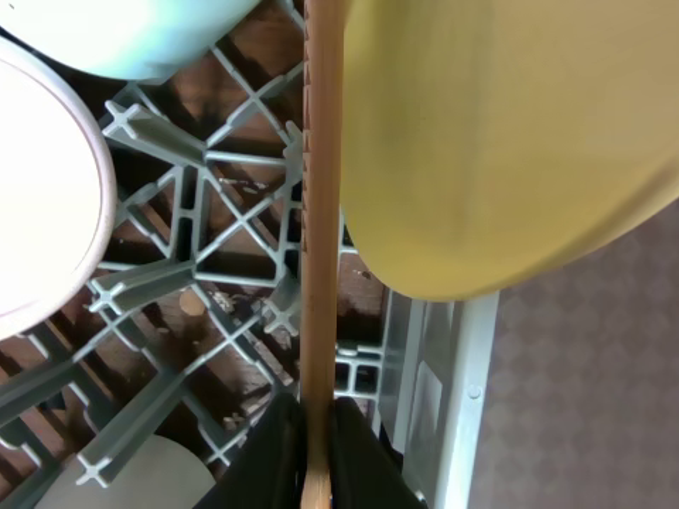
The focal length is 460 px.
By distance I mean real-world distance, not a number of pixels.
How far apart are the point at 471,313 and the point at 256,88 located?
0.475 ft

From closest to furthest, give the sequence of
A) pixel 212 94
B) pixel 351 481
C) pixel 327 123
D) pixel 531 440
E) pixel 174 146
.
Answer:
1. pixel 351 481
2. pixel 327 123
3. pixel 174 146
4. pixel 212 94
5. pixel 531 440

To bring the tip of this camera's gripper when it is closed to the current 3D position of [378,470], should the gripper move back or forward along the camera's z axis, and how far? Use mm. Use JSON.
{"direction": "back", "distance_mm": 31}

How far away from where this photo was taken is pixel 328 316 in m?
0.09

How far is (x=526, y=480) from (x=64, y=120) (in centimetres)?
26.3

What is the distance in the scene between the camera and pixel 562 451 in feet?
0.78

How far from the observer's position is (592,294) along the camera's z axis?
0.23 metres

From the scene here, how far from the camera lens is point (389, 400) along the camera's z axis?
20.2cm

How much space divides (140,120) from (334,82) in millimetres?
82

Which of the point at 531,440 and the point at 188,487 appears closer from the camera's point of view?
the point at 188,487

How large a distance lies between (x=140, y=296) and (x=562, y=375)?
203 mm

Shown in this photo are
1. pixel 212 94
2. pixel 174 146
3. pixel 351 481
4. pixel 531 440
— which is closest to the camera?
pixel 351 481

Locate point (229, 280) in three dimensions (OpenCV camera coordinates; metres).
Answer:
(-0.050, 0.012, 0.208)

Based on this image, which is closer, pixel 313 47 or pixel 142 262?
pixel 313 47

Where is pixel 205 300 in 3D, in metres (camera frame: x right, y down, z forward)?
(-0.062, 0.021, 0.208)

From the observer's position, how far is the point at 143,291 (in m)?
0.15

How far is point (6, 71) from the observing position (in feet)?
0.44

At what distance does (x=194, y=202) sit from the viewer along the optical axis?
0.21m

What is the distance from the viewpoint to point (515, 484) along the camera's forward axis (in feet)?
0.78

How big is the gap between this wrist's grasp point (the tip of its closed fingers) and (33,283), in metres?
0.11

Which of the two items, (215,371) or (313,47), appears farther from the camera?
(215,371)

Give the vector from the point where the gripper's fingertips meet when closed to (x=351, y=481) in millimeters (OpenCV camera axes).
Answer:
(7, -3, -34)

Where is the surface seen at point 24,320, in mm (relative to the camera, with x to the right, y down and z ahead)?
(-106, 22, 149)

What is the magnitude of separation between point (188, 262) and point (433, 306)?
0.358ft

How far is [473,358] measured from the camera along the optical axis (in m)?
0.13

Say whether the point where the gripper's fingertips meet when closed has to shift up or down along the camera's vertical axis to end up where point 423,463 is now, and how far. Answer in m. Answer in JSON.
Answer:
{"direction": "down", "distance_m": 0.034}
